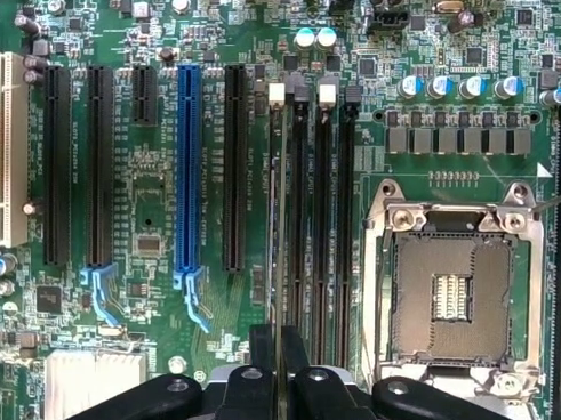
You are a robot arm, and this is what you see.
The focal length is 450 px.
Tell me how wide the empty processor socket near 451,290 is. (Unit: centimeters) 4.9 cm wide.
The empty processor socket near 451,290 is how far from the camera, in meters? It's about 0.197 m away.
